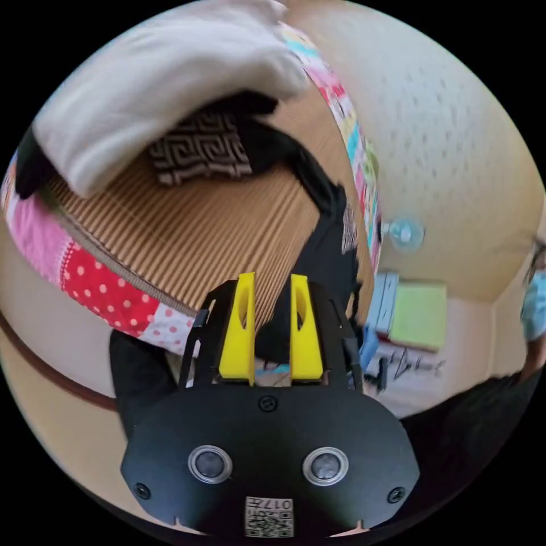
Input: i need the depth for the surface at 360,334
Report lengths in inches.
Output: 26.7 inches
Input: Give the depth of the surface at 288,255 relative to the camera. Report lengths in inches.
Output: 11.7 inches
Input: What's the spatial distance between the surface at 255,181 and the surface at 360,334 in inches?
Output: 29.8 inches
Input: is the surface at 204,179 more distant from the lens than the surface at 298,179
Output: no
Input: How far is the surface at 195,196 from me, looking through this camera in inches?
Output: 5.9 inches
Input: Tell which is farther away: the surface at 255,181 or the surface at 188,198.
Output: the surface at 255,181
